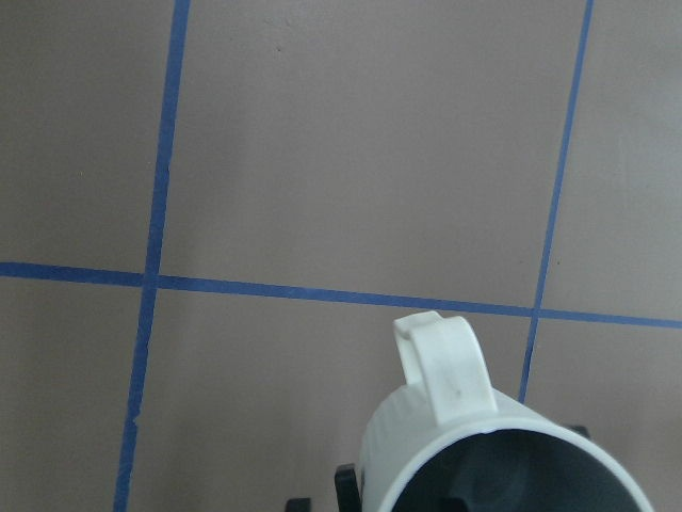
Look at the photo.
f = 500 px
In camera coordinates, the surface at 677,18 has a depth of 59.1 centimeters.
From the viewpoint of this photo, the surface at 353,414 is 44.5 centimeters away.
The direct distance between the surface at 353,414 and the surface at 95,316 works out to 23.0 centimeters.
From the lens, the surface at 118,217 is about 34.3 centimeters away.
In the real scene, the surface at 141,495 and the surface at 244,228 are separated by 21.3 centimeters, point to point.
The Euclidean distance from the surface at 110,136 to the surface at 677,18 measures 64.9 centimeters.
Measured from the camera, the surface at 244,228 is 38.3 centimeters away.
